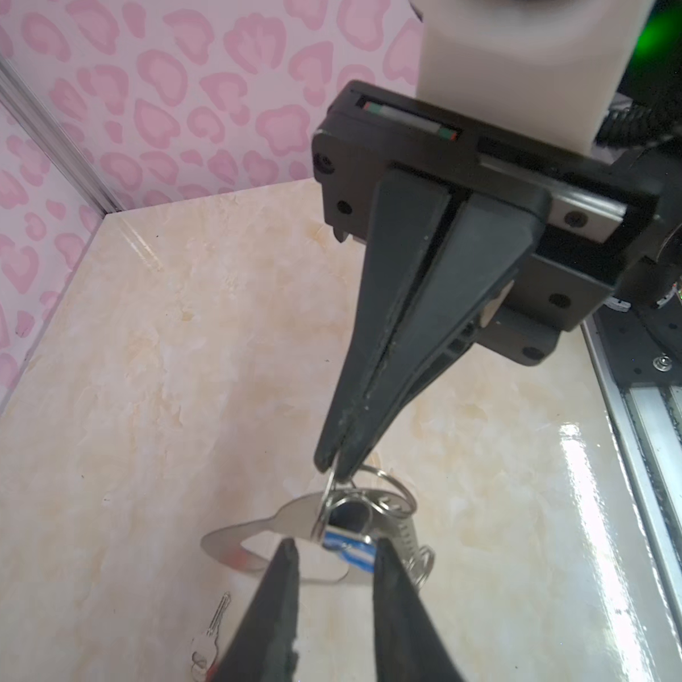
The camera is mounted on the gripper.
To center on the silver key at <215, 628>, the arm must translate left.
Along where the gripper points, the separation between its tips and the silver key at <215, 628> is 0.125 metres.
